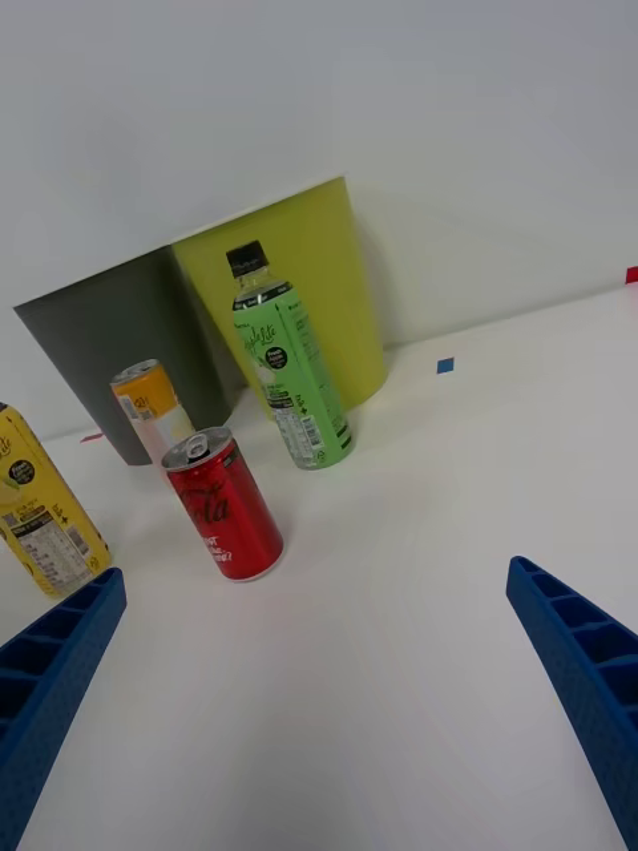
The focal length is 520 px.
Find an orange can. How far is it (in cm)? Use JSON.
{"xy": [149, 400], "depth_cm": 49.6}
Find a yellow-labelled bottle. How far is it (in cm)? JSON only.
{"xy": [39, 515], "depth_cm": 41.9}
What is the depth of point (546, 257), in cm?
62.6
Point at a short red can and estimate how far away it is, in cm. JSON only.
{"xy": [212, 476], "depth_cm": 34.0}
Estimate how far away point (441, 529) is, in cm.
35.9
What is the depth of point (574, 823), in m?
0.194
